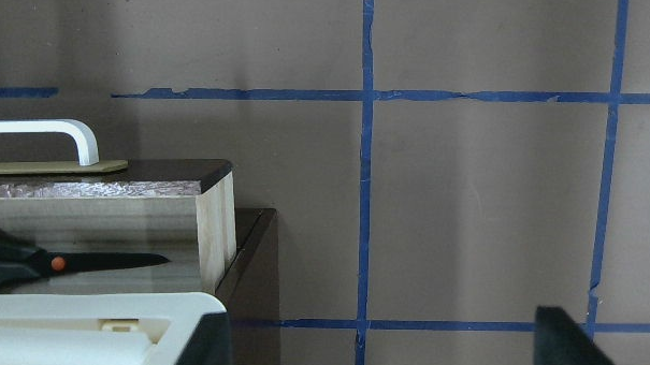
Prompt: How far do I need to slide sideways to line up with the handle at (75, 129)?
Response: left 0.210 m

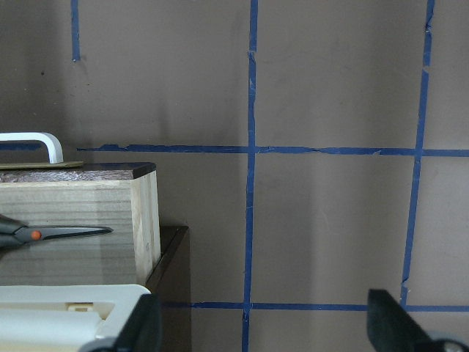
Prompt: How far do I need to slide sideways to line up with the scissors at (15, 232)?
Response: left 0.237 m

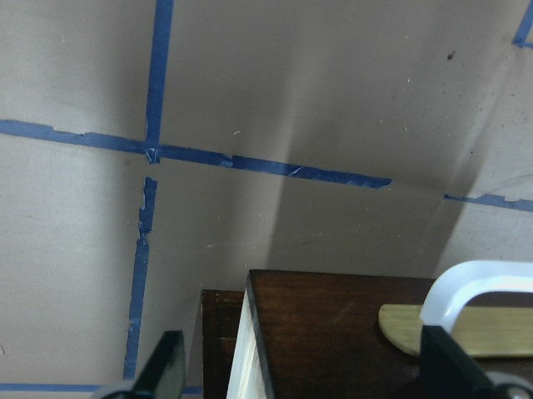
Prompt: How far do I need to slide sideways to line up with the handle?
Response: right 0.082 m

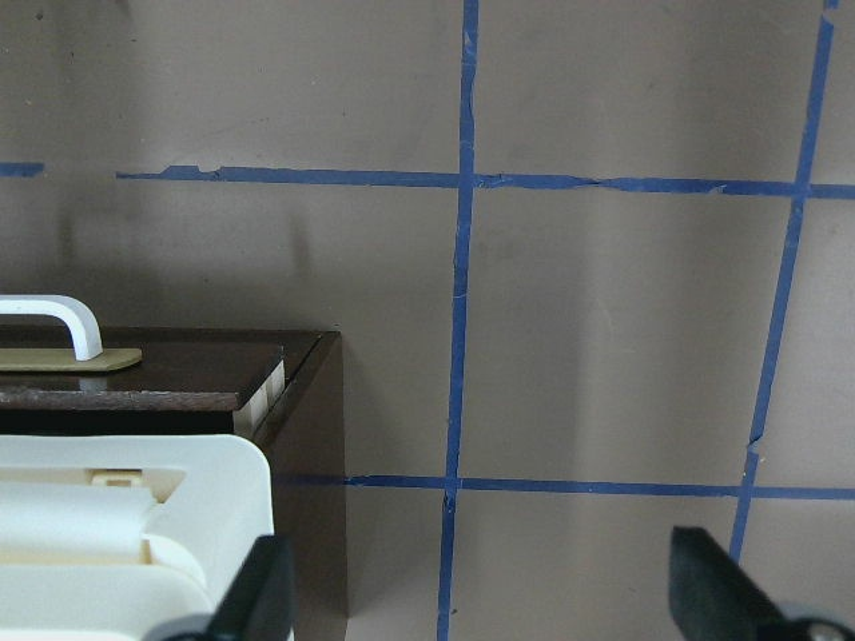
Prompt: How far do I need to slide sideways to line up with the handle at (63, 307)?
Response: left 0.214 m

